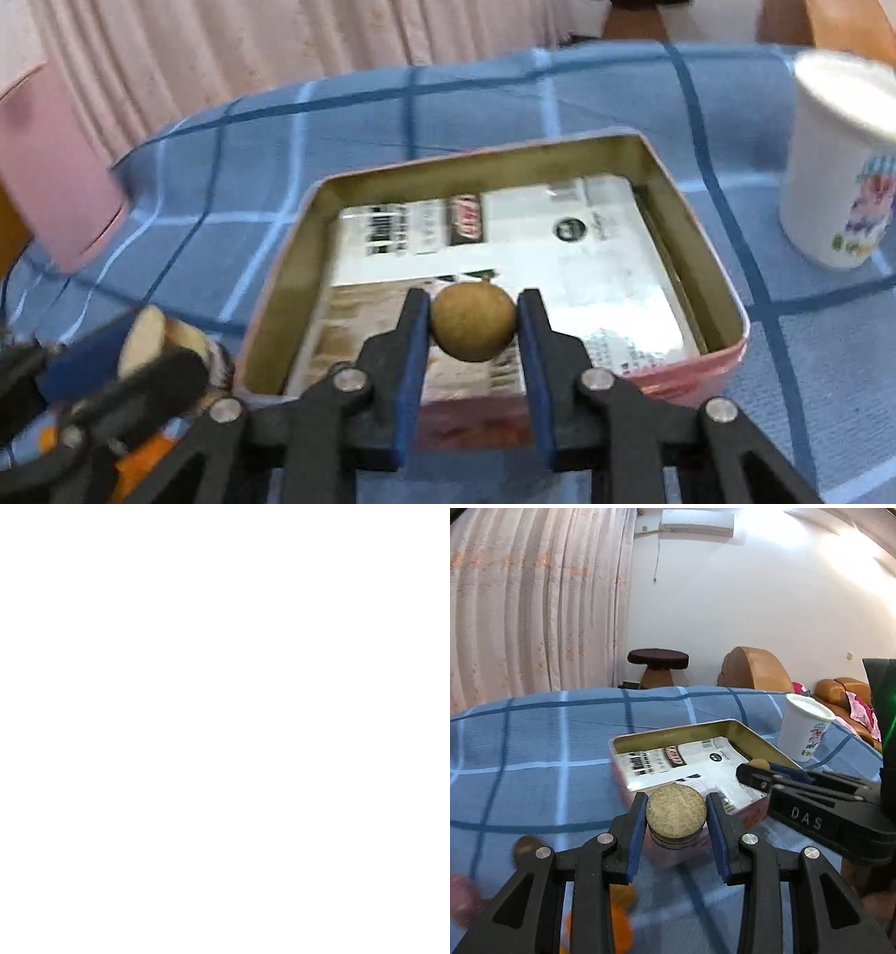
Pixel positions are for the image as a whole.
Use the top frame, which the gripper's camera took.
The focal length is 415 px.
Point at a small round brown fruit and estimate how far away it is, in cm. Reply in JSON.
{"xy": [471, 321], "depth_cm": 10.8}
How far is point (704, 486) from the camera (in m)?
0.052
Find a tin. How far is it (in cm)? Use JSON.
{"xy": [699, 240], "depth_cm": 15.6}
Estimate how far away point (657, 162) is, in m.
0.197
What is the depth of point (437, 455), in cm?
14.7
